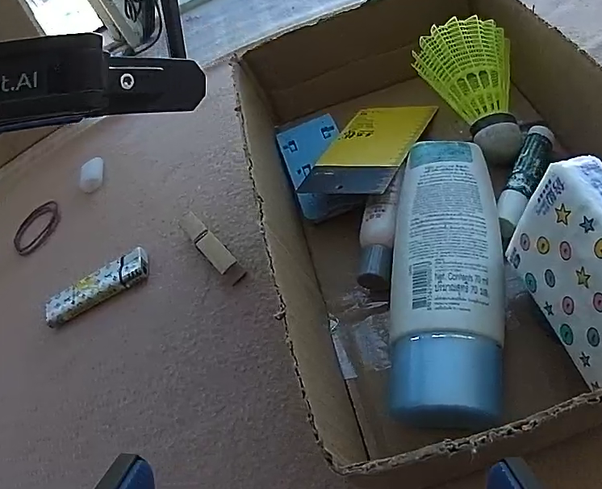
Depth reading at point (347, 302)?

approximately 23.8 centimeters

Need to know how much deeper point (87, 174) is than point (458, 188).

approximately 16.7 centimeters

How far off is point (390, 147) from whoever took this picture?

approximately 26.6 centimeters

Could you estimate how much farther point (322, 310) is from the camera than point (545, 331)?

approximately 3.8 centimeters

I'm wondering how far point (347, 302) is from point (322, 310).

approximately 1.3 centimeters

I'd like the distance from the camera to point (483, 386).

approximately 16.5 centimeters

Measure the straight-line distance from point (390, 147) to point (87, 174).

approximately 25.3 centimeters

